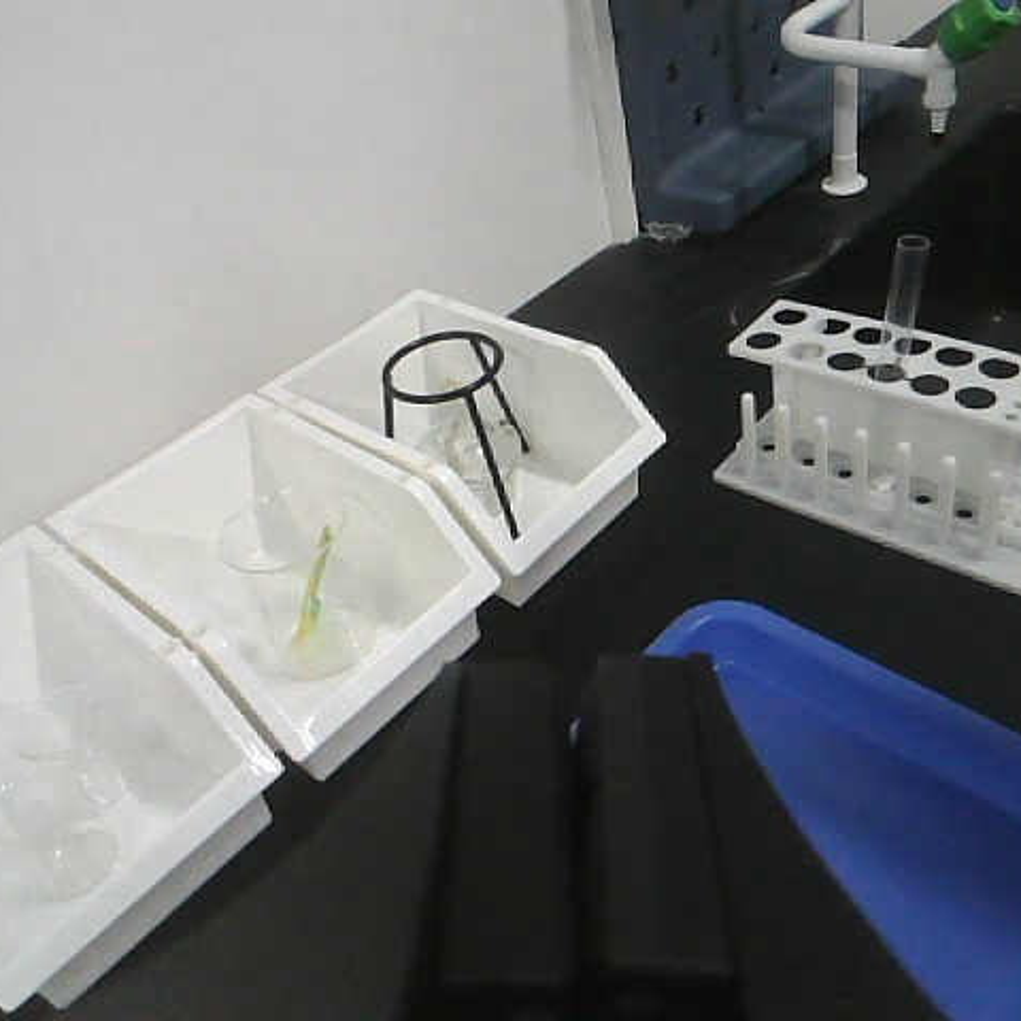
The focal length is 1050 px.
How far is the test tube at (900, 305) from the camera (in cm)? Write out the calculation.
Real size ~ 9.1 cm
Edge pixels: (884, 381), (916, 236)
Size in pixels = sqrt((916 - 884)**2 + (381 - 236)**2) = 148 px
Depth = focal length * real size / size in pixels = 1050 * 9.1 / 148 = 64.6 cm
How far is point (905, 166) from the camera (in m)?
1.058
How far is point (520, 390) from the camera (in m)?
0.749
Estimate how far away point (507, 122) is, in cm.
90.3
